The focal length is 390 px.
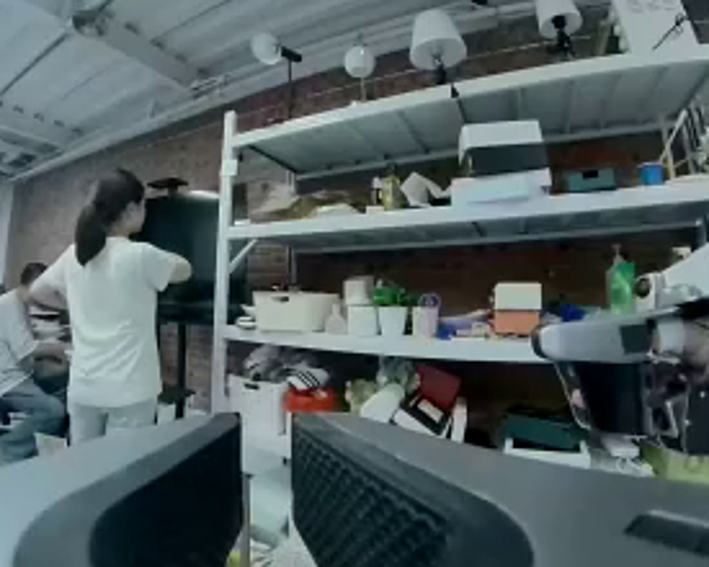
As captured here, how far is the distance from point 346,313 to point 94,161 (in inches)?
127.24

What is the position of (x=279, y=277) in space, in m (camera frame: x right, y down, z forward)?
(-0.426, -0.032, 2.209)

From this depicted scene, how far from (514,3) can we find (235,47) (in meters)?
1.84

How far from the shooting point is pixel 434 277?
6.237 feet

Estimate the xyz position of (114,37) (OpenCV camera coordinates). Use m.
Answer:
(-1.481, -1.556, 1.842)

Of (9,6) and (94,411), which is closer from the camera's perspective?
(94,411)

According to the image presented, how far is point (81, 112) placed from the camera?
2.97m

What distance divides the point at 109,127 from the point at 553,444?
12.991 ft

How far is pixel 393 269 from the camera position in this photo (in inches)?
77.63

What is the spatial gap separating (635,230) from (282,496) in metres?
1.82

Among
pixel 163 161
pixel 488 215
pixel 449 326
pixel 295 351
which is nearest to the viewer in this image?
pixel 488 215

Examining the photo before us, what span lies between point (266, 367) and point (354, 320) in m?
0.39

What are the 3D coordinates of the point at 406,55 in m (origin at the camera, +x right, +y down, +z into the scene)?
(0.337, -1.283, 2.004)

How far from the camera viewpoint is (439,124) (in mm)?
1503

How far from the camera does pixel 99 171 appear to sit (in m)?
3.04

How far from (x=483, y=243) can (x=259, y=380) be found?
1.17 meters

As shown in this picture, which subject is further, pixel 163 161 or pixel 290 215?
pixel 163 161

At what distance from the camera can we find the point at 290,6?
1.99m

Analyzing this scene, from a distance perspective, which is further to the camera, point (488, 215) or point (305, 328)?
point (305, 328)

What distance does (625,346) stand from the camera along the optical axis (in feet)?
0.82

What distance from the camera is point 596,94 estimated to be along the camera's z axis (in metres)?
1.23

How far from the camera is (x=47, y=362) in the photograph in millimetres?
2077

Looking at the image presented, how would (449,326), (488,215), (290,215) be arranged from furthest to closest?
(290,215) → (449,326) → (488,215)
